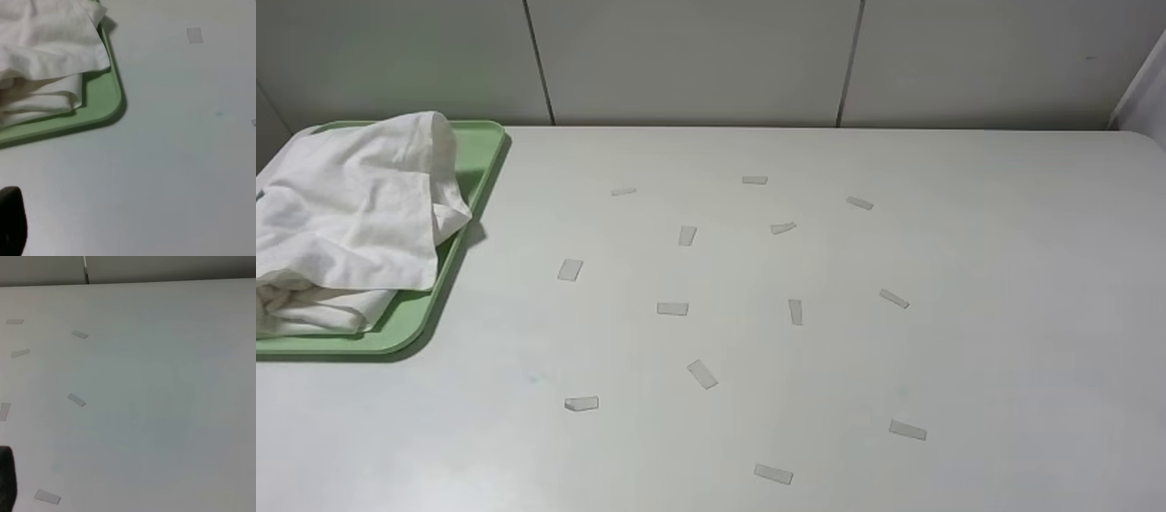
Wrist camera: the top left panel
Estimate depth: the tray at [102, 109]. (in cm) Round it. 41 centimeters.
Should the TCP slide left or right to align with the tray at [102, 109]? Left.
